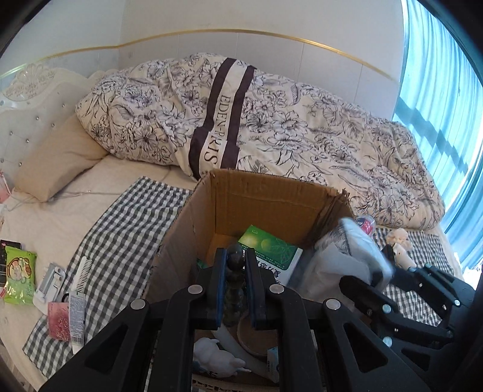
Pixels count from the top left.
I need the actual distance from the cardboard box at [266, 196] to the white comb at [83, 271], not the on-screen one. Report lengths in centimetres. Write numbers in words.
thirty-seven centimetres
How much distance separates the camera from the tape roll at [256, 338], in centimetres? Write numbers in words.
twenty-two centimetres
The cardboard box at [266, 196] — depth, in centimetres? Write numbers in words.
twenty-nine centimetres
